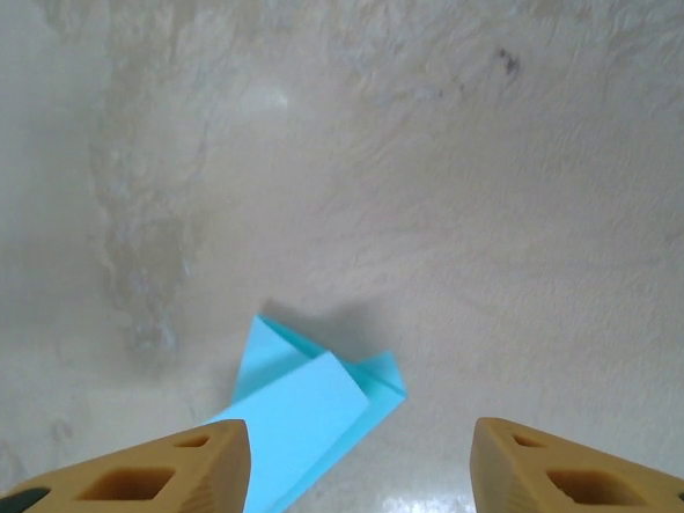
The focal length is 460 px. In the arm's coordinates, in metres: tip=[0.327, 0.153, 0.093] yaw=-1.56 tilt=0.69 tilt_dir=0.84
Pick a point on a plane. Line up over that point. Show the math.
Plane: pixel (298, 429)
Spot straight below the gripper: (481, 366)
Offset right in the picture ≈ -0.066 m
Offset up in the picture ≈ -0.029 m
Picture right, in the arm's axes = (cos(yaw), sin(yaw)) = (cos(-1.56), sin(-1.56)) = (0.011, -1.000)
Picture up, in the arm's axes = (-sin(yaw), cos(yaw)) = (1.000, 0.011)
Move = offset right × picture right + offset up × picture up = -0.066 × (0.011, -1.000) + (-0.029) × (1.000, 0.011) = (-0.030, 0.066) m
New position = tip + move = (0.327, 0.153) + (-0.030, 0.066) = (0.297, 0.219) m
Distance to move = √((-0.030)² + 0.066²) = 0.072 m
Already lined up (within 0.02 m)? 0.072 ≥ 0.02, so no
